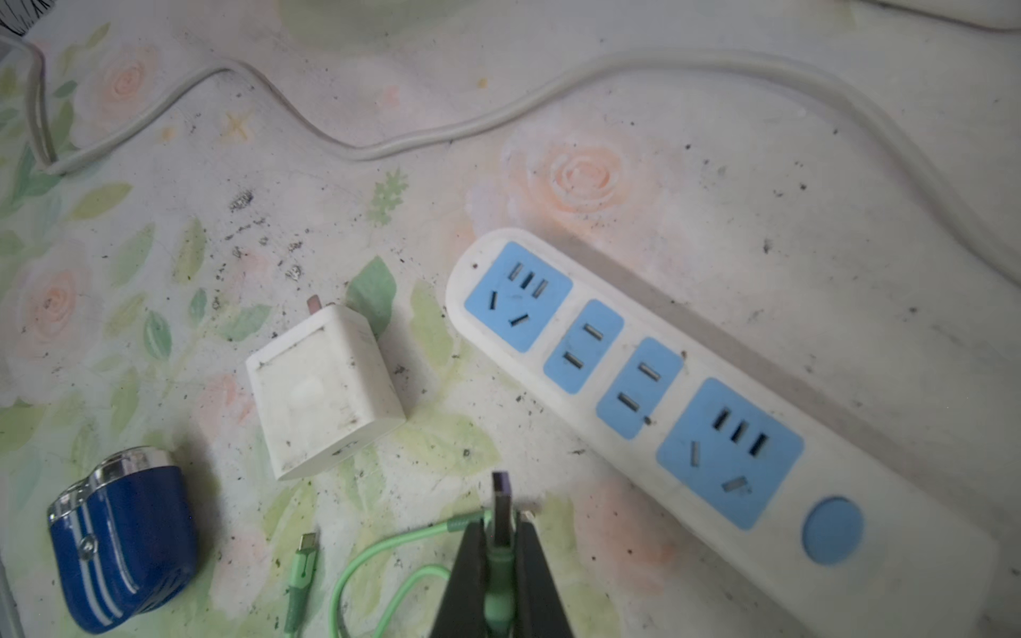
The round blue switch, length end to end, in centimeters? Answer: About 2.1 centimetres.
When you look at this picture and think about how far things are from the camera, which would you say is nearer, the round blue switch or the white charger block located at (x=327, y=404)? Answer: The round blue switch.
